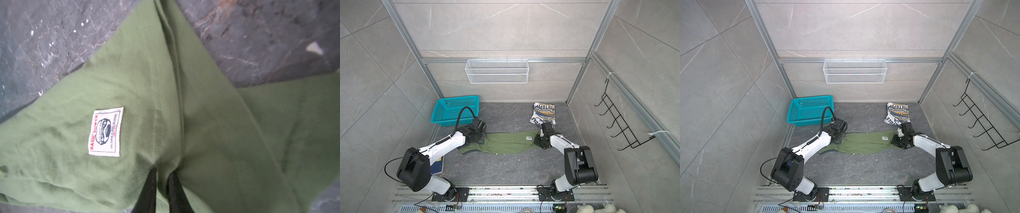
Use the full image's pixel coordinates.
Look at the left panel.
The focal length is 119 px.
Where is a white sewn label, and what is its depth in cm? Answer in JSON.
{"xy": [105, 132], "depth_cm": 11.6}
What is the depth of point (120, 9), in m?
0.105
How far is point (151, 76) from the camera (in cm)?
9.7
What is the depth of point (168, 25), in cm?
9.0
